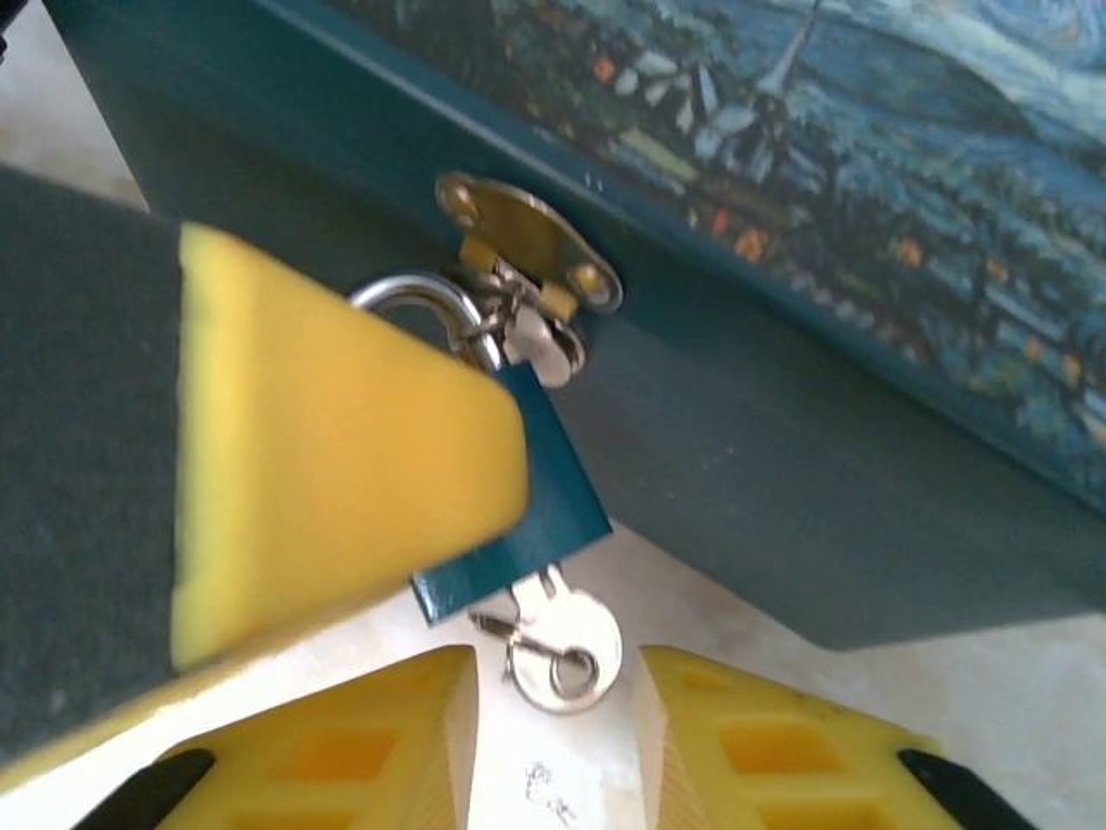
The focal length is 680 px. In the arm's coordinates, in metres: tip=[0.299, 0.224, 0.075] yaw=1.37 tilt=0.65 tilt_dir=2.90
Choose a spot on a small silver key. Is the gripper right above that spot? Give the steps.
Small silver key: pixel (562, 638)
Where the gripper would land: (558, 679)
Error right in the image ≈ 0.000 m
Error up in the image ≈ 0.006 m
Image right, in the arm's axes = (cos(yaw), sin(yaw)) = (cos(1.37), sin(1.37)) = (0.199, 0.980)
Image up, in the arm's axes = (-sin(yaw), cos(yaw)) = (-0.980, 0.199)
Move = error right * image right + error up * image up = 0.000 * (0.199, 0.980) + 0.006 * (-0.980, 0.199) = (-0.006, 0.001) m
New position = tip + move = (0.299, 0.224) + (-0.006, 0.001) = (0.293, 0.225) m
Length of the move = sqrt((-0.006)^2 + 0.001^2) = 0.006 m
Lined up (within 0.02 m)? 0.006 < 0.02, so yes
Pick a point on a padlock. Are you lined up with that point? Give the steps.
Padlock: pixel (565, 519)
Where the gripper would land: (558, 679)
Error right in the image ≈ 0.000 m
Error up in the image ≈ 0.020 m
Image right, in the arm's axes = (cos(yaw), sin(yaw)) = (cos(1.37), sin(1.37)) = (0.199, 0.980)
Image up, in the arm's axes = (-sin(yaw), cos(yaw)) = (-0.980, 0.199)
Move = error right * image right + error up * image up = 0.000 * (0.199, 0.980) + 0.020 * (-0.980, 0.199) = (-0.020, 0.004) m
New position = tip + move = (0.299, 0.224) + (-0.020, 0.004) = (0.279, 0.228) m
Length of the move = sqrt((-0.020)^2 + 0.004^2) = 0.02040 m
Lined up (within 0.02 m)? 0.02040 >= 0.02, so no
